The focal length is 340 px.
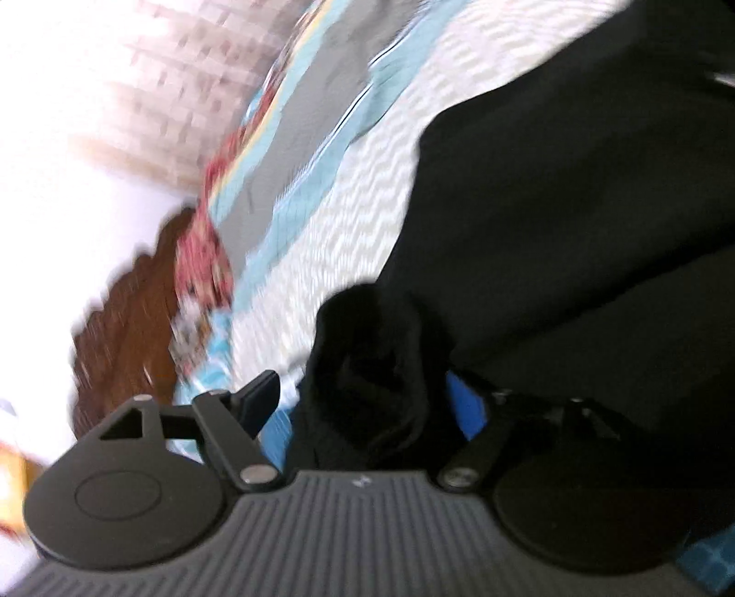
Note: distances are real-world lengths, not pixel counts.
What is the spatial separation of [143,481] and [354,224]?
36.7cm

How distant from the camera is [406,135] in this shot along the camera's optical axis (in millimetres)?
331

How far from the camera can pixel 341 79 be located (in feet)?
1.66

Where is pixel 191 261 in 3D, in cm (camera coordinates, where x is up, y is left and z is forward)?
(10.2, 59.3, 106.1)

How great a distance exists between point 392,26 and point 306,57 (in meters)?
0.29

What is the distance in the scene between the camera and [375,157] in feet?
1.28

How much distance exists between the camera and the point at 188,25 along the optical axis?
86.6 cm

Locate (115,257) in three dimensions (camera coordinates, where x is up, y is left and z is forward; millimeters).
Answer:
(143, 1073, 1179)

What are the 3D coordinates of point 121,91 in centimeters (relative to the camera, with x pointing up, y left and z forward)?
(87.4, 105.6, 100.4)

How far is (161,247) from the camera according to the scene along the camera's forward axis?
127.6 cm

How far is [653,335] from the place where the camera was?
0.09 metres

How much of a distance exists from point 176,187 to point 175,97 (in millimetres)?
484

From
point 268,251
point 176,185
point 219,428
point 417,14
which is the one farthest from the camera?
point 176,185

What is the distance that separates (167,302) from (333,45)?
1.10 m

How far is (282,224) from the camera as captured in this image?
0.68m

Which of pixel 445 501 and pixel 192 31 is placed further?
pixel 192 31

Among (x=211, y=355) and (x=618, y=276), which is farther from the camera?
(x=211, y=355)

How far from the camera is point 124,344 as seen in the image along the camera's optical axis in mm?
1035

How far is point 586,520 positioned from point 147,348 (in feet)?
4.40

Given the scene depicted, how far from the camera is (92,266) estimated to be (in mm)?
1103

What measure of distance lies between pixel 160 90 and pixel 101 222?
0.64 meters

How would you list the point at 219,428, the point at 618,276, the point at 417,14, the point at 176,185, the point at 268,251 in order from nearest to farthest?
the point at 219,428, the point at 618,276, the point at 417,14, the point at 268,251, the point at 176,185

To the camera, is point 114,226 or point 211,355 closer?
point 211,355
